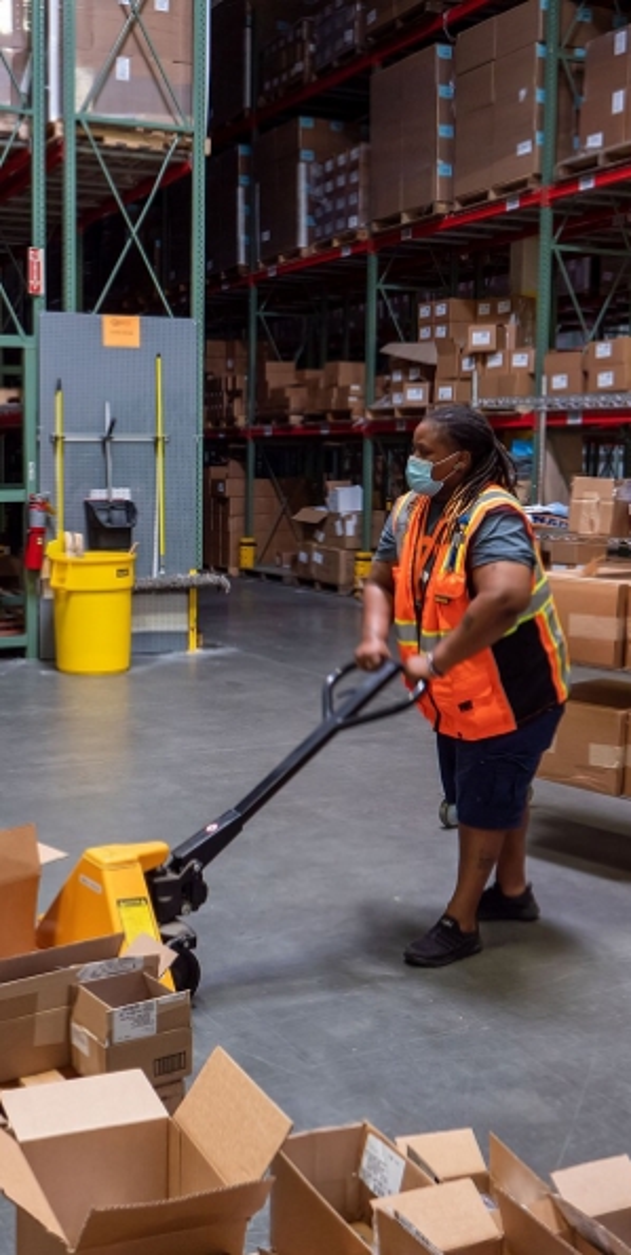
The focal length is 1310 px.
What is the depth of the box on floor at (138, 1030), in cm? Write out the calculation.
Endpoints: (69, 1030), (191, 1030)
Physical span: about 25.4 cm
Span in the image = 191 - 69 = 122 px
Depth = focal length * physical span / span in the image = 1310 * 25.4 / 122 = 272.7 cm
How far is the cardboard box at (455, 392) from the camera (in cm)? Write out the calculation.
Endpoints: (434, 391), (471, 391)
Physical span: about 32.9 cm
Span in the image = 471 - 434 = 37 px
Depth = focal length * physical span / span in the image = 1310 * 32.9 / 37 = 1164.8 cm
